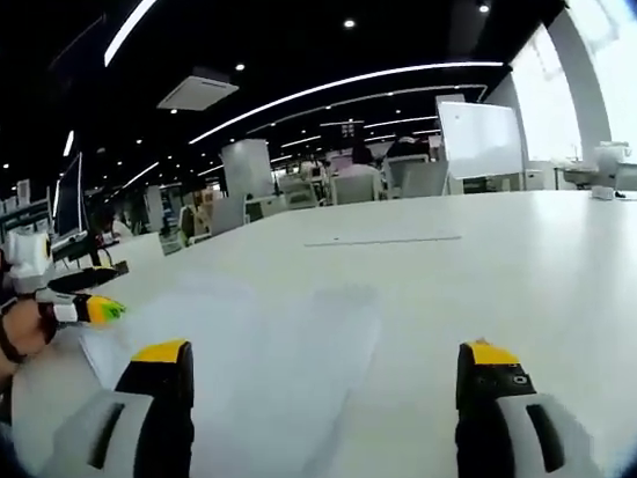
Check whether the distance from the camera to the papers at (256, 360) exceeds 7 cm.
Yes.
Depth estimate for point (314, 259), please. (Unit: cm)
Depth: 39.3 cm.
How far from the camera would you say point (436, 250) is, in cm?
It's about 33.0 cm away.
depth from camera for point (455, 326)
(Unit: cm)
Estimated at 16.1 cm.
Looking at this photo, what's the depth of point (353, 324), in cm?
Its depth is about 19.9 cm.
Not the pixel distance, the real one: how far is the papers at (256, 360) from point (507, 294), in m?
They're about 0.231 m apart.
